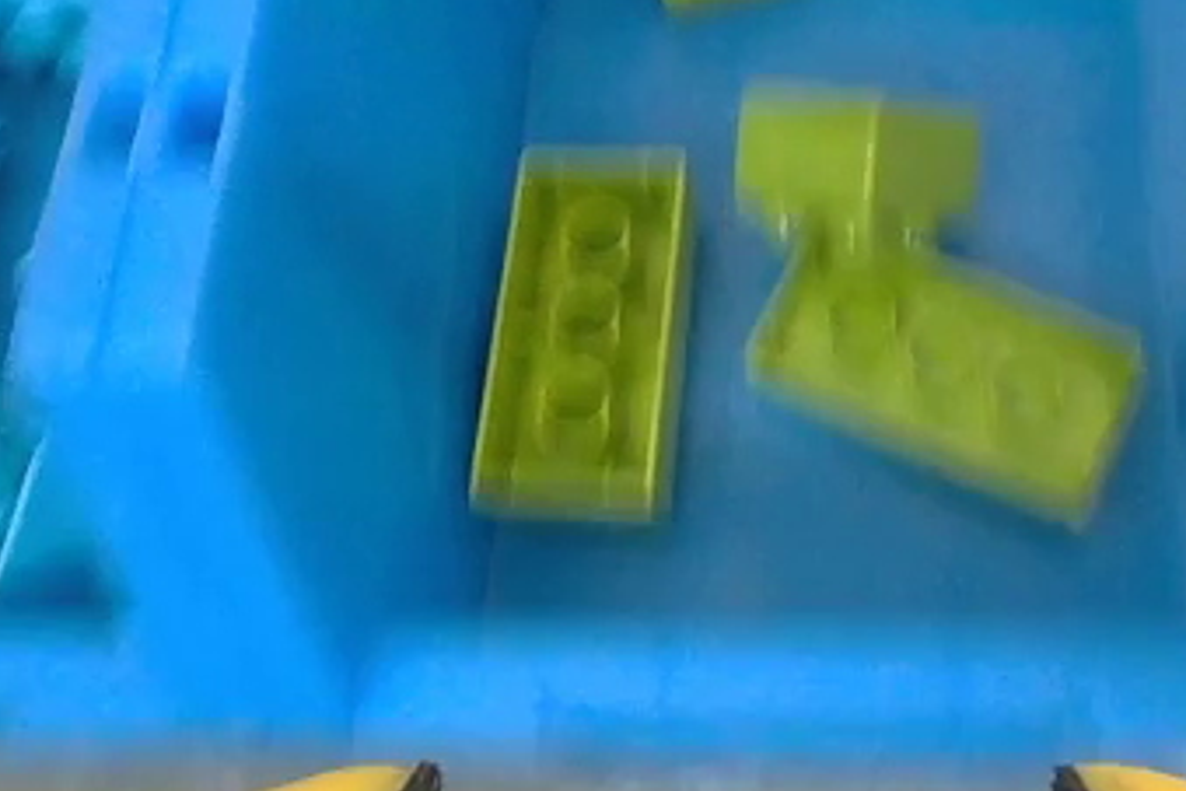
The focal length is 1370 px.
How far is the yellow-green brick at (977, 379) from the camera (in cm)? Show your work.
Physical size ≈ 6.5 cm
Edges: (774, 295), (1117, 437)
Apparent size = √((1117 - 774)² + (437 - 295)²) = 371 px
Depth = focal length · physical size / apparent size = 1370 · 6.5 / 371 = 24.0 cm
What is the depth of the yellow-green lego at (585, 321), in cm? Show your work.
Physical size ≈ 6.8 cm
Edges: (569, 516), (599, 153)
Apparent size = √((599 - 569)² + (516 - 153)²) = 364 px
Depth = focal length · physical size / apparent size = 1370 · 6.8 / 364 = 25.6 cm
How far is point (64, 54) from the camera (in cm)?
29.3
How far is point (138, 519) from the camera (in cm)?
16.5
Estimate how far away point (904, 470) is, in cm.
24.9
